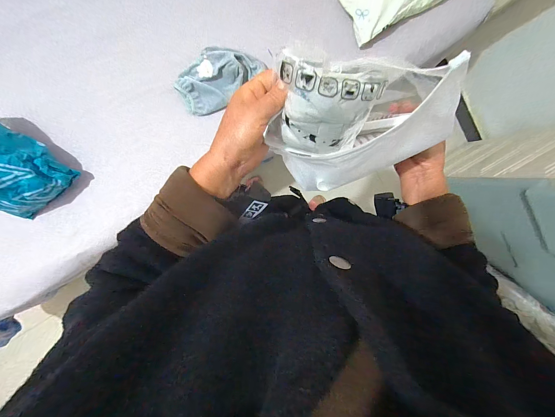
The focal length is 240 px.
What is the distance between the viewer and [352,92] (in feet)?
0.704

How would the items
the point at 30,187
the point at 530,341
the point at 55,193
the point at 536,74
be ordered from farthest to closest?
the point at 536,74
the point at 55,193
the point at 30,187
the point at 530,341

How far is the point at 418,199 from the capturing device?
0.355 metres

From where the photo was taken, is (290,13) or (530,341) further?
(290,13)

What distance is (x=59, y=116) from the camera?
64.9cm

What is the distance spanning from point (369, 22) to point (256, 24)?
1.049 feet

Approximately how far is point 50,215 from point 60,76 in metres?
0.388

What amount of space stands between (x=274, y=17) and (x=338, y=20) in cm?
18.5

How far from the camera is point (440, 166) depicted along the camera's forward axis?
1.119 ft

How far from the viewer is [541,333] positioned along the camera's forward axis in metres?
0.802

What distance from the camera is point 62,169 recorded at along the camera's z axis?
2.112 ft

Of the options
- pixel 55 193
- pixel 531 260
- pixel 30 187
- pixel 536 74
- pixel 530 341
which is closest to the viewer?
pixel 530 341

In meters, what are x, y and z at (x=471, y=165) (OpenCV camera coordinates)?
(0.794, -0.174, 0.999)

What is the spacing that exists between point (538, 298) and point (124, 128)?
1.382 meters

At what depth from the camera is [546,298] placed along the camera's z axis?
2.510ft

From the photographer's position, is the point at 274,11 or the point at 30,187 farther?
the point at 274,11

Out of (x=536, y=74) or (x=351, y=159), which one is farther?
(x=536, y=74)

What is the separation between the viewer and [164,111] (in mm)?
718

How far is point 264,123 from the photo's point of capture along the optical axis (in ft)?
0.812

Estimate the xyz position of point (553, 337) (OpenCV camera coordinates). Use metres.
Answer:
(0.860, 0.402, 0.762)

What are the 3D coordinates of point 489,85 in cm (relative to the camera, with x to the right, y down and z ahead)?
(94.0, -54.4, 108.4)

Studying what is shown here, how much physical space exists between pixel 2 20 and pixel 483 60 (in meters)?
1.700

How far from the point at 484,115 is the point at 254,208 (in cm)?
134.7
